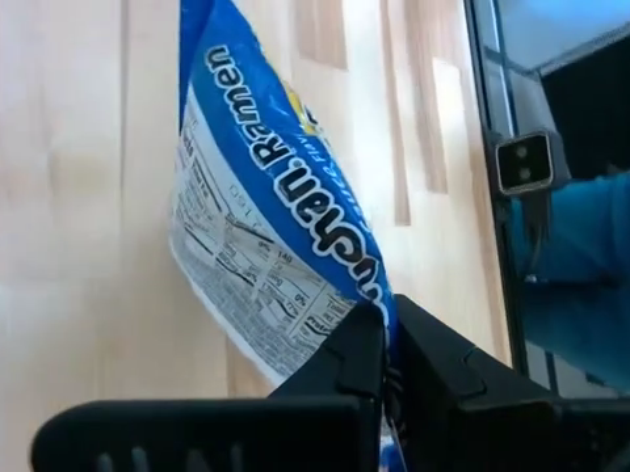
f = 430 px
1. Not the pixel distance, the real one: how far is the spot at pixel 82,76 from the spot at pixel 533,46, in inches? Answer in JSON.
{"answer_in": 84.7}
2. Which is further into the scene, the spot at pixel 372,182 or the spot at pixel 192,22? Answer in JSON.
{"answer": "spot at pixel 372,182"}
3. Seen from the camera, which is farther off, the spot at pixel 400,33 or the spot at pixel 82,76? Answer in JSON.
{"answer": "spot at pixel 400,33"}
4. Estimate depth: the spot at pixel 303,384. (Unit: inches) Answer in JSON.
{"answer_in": 2.5}
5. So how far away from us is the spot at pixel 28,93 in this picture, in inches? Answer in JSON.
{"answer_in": 6.8}
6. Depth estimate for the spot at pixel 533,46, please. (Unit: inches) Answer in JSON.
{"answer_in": 73.1}
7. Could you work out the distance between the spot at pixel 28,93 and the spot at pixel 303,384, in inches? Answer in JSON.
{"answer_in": 6.9}
